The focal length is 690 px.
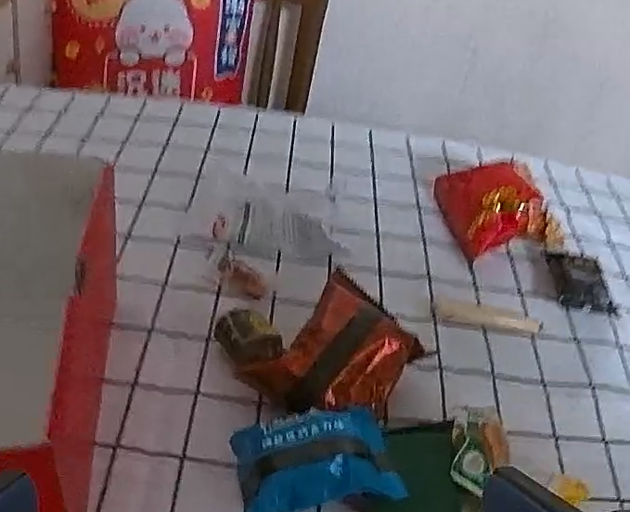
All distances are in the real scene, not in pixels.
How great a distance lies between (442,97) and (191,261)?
96.3cm

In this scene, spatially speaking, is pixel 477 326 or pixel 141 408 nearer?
pixel 141 408

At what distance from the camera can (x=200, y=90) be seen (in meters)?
1.138

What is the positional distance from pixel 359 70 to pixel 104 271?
3.315ft

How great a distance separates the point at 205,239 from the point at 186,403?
0.158 m

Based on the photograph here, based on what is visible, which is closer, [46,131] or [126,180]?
[126,180]

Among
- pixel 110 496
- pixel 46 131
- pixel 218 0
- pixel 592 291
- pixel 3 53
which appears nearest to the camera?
pixel 110 496

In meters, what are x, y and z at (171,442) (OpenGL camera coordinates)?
(-0.079, -0.103, -0.367)

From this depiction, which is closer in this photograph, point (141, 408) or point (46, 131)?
point (141, 408)

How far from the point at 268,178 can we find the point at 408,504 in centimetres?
33.3

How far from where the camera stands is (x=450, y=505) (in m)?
0.339

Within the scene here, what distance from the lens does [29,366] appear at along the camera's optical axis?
38.8 cm

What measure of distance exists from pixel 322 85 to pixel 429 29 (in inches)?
9.18

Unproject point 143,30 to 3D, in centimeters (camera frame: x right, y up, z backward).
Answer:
(-27.3, 37.2, -106.8)

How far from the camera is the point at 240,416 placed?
15.34 inches

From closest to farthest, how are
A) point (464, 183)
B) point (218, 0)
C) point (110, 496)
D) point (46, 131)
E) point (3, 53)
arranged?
point (110, 496), point (464, 183), point (46, 131), point (3, 53), point (218, 0)

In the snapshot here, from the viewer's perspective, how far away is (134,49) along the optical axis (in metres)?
1.078

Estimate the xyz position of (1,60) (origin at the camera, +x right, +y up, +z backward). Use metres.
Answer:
(-0.431, 0.281, -0.875)

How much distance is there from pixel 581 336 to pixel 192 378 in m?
0.289

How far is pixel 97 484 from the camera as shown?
1.106ft

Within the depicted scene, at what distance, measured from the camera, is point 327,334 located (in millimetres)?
393

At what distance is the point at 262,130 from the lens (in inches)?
25.99

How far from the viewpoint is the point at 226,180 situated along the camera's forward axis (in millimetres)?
527
